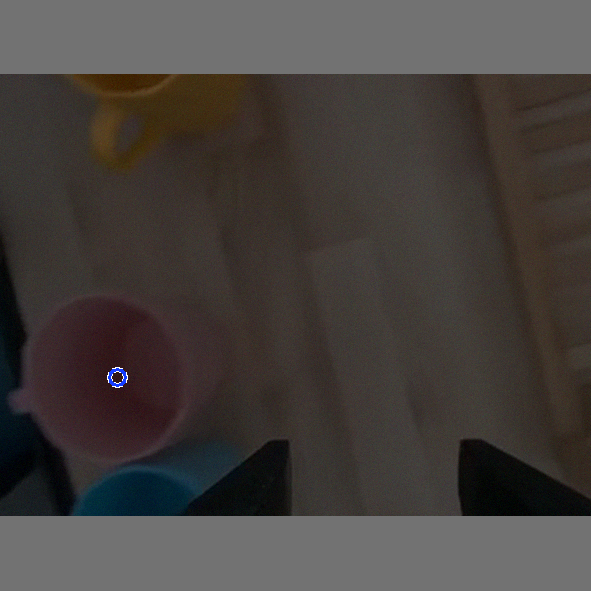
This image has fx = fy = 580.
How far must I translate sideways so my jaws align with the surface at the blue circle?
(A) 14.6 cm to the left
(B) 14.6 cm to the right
A
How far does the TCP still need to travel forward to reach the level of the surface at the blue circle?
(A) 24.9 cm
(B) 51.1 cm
A
